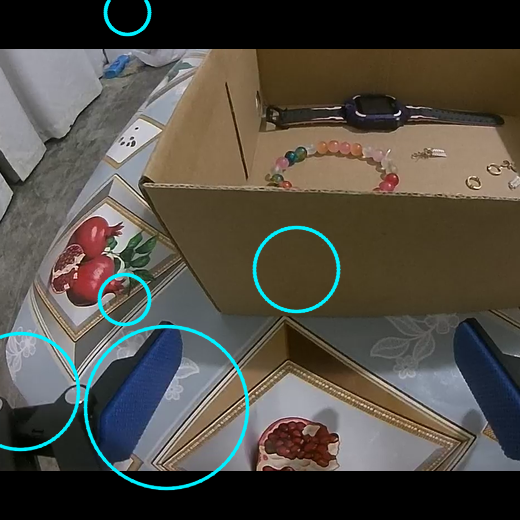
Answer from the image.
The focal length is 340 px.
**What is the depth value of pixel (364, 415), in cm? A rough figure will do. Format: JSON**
{"value_cm": 16}

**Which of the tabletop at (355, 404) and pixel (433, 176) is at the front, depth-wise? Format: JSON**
{"value": "tabletop at (355, 404)"}

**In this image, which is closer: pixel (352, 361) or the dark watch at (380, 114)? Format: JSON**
{"value": "pixel (352, 361)"}

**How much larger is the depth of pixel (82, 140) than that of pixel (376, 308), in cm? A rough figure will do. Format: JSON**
{"value_cm": 101}

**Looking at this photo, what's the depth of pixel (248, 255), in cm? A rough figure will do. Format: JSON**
{"value_cm": 14}

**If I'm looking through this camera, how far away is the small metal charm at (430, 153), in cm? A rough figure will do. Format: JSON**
{"value_cm": 24}

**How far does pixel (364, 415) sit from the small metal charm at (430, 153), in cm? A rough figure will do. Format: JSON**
{"value_cm": 21}

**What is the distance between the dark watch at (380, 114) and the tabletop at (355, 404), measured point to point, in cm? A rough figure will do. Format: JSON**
{"value_cm": 23}

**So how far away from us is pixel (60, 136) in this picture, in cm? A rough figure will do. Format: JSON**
{"value_cm": 121}

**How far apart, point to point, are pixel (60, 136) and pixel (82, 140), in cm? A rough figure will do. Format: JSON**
{"value_cm": 14}

